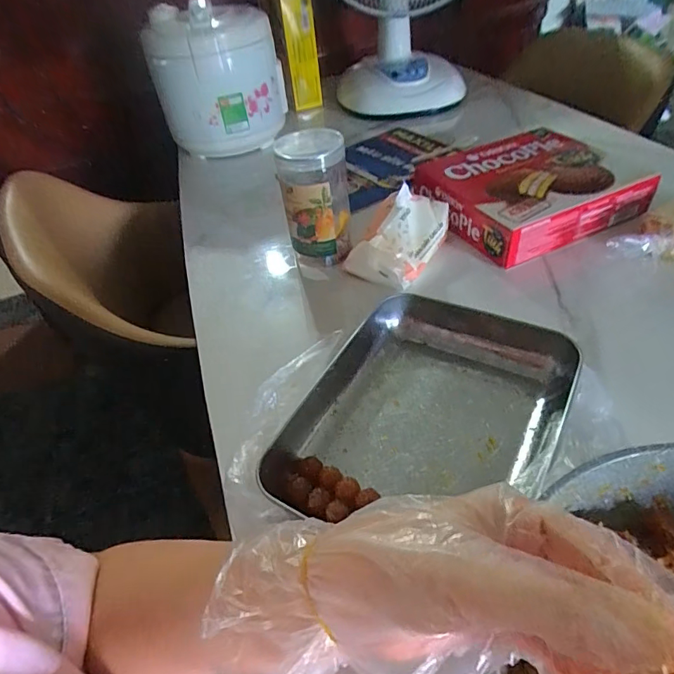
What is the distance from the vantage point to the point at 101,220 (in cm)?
95.7

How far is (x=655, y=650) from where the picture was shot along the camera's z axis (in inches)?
5.63

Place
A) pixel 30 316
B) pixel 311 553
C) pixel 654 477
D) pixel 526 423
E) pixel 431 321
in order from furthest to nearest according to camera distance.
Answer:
pixel 30 316 → pixel 431 321 → pixel 526 423 → pixel 654 477 → pixel 311 553

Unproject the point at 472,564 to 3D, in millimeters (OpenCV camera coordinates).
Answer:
(50, 83, 169)

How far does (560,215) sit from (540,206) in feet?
0.087

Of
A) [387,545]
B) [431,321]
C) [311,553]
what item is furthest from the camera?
[431,321]

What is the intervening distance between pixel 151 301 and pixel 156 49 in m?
0.523

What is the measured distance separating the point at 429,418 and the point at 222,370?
12.91 inches

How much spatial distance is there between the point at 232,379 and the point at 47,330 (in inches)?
55.44

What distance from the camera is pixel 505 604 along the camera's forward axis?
16.2 centimetres

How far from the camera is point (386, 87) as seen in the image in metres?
0.988

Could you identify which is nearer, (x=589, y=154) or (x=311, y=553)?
(x=311, y=553)

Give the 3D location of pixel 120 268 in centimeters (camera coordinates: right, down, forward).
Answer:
(-48.8, -15.5, 103.3)

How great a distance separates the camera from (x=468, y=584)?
167 millimetres

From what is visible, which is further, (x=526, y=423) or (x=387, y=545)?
(x=526, y=423)

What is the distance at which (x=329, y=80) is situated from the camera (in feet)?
3.707

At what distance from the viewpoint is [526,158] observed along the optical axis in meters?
0.655

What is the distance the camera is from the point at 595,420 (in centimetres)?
35.9

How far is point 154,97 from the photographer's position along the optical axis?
103.5 centimetres

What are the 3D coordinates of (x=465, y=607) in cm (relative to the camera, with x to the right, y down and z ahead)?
(4.7, 9.8, 16.7)

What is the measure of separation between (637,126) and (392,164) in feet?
1.668

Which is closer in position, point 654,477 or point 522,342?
point 654,477

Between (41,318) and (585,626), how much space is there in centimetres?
195.2
